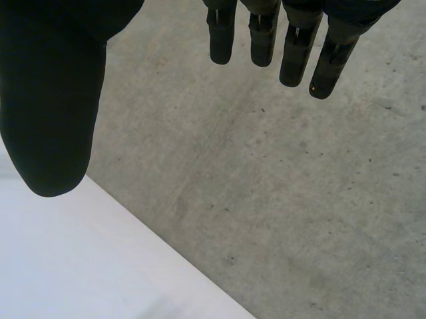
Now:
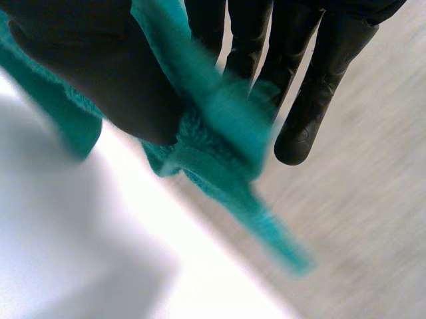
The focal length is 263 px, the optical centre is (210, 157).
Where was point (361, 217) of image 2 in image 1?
[323, 234]
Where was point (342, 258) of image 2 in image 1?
[313, 274]
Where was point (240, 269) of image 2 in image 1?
[227, 297]
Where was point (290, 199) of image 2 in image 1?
[261, 227]
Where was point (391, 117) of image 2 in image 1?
[332, 146]
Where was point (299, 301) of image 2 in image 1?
out of view
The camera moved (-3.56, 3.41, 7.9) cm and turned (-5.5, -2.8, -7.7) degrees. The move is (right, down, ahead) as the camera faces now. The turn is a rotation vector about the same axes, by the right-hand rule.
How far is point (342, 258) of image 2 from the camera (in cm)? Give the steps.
Same point in image 1: (313, 274)
Lens distortion: small
Corrected for the turn = (313, 274) rotated by (5.5, 2.8, 7.7) degrees = (309, 260)
Disparity in x = 309 − 342 = -33 px
Pixels from centre = 309 − 210 = 99 px
Depth = (focal length × move right − pixels from centre × move ahead) ÷ disparity = (263 × (-3.56) − 99 × 7.9) ÷ (-33) = (-936.28 − 782.1) ÷ (-33) = -1718.38 ÷ (-33) = 52.1 cm
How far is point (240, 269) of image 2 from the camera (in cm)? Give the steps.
Same point in image 1: (227, 297)
Lens distortion: small
Corrected for the turn = (227, 297) rotated by (5.5, 2.8, 7.7) degrees = (222, 268)
Disparity in x = 222 − 240 = -18 px
Pixels from centre = 222 − 210 = 12 px
Depth = (focal length × move right − pixels from centre × move ahead) ÷ disparity = (263 × (-3.56) − 12 × 7.9) ÷ (-18) = (-936.28 − 94.8) ÷ (-18) = -1031.08 ÷ (-18) = 57.3 cm
